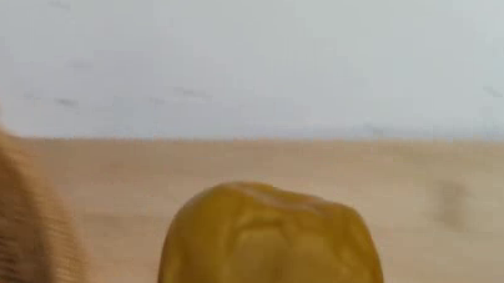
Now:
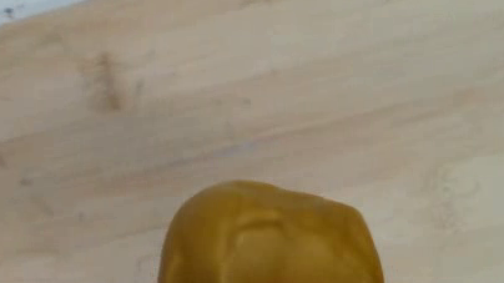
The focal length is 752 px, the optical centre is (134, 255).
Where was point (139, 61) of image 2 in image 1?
[483, 190]
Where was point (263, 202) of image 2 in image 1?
moved
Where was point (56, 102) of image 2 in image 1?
[405, 202]
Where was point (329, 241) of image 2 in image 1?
moved
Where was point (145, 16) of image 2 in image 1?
[497, 158]
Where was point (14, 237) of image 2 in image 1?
out of view
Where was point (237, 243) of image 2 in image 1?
moved
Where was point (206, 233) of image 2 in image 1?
moved
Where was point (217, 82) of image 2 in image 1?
out of view
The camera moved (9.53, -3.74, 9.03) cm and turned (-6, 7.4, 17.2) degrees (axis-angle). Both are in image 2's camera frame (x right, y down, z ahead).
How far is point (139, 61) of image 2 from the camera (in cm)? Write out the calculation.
In image 1: (483, 190)
Lens distortion: small
Without the rotation = (483, 190) rotated by (6, -7.4, -17.2) degrees = (333, 32)
Shift in x = 333 - 139 = 194 px
Pixels from centre = 333 - 134 = 199 px
Depth = (focal length * move right - pixels from centre * move ahead) / shift = (752 * 9.53 - 199 * 9.03) / 194 = (7166.56 - 1796.97) / 194 = 5369.59 / 194 = 27.7 cm
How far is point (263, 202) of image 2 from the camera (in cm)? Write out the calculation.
In image 1: it moved, so can't triangulate
Estimated depth: about 16.1 cm
